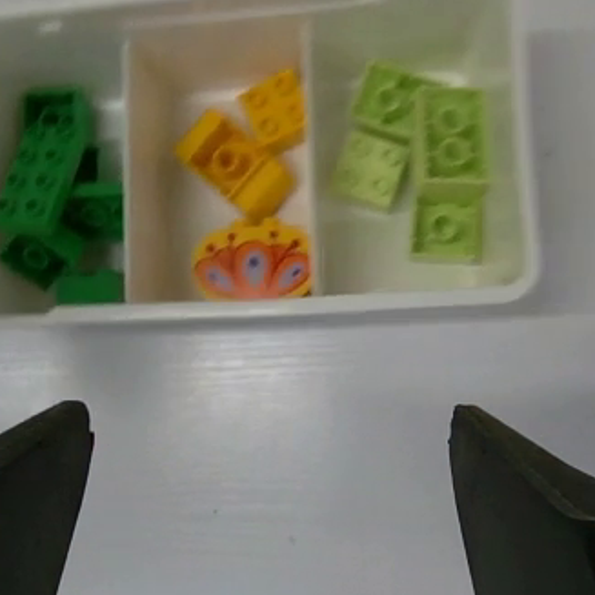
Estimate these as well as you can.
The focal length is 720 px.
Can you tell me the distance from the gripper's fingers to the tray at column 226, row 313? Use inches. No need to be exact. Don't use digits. Six inches.
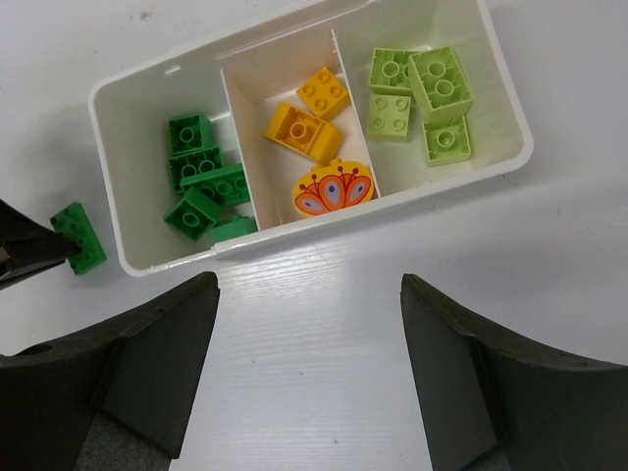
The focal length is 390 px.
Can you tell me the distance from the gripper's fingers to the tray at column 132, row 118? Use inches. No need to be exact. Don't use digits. Nine inches.
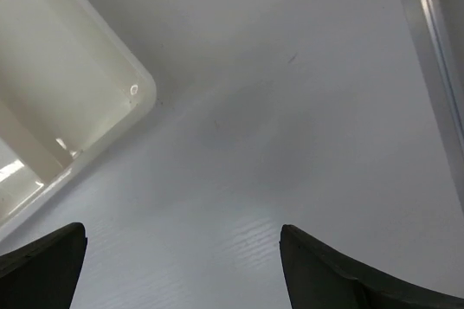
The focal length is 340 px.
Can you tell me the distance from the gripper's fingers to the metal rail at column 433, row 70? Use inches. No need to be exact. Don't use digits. Twelve inches.
